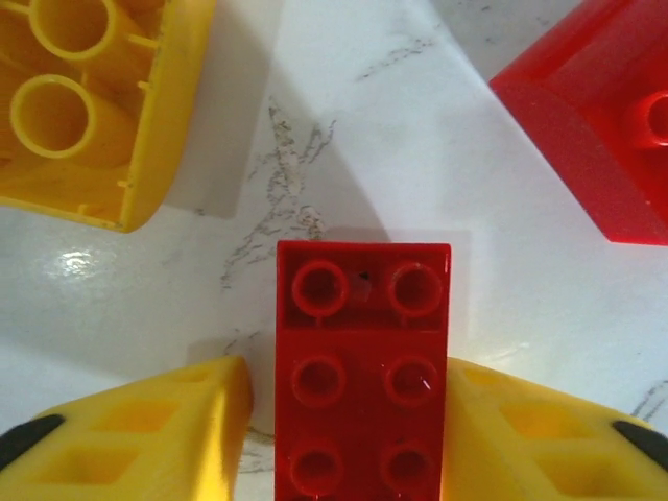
The nearer to the camera, of the red lego @ x=362, y=376 and the surface at x=639, y=385, is the red lego @ x=362, y=376.
In the real scene, the red lego @ x=362, y=376 and the surface at x=282, y=375 are separated by 15mm, point to point.
The surface at x=351, y=341 has a depth from the camera of 73mm.
Measured point to point, the surface at x=504, y=17 and the surface at x=351, y=341 are 78mm apart.
Measured in 3D, the distance from the surface at x=639, y=385 to the surface at x=551, y=328 is 27mm.
Relative to the camera, the surface at x=29, y=418 sits at a depth of 90mm.
The camera is separated from the surface at x=504, y=17 by 90mm.
The camera's distance to the surface at x=551, y=328 is greater than its distance to the surface at x=282, y=375 by 21mm.
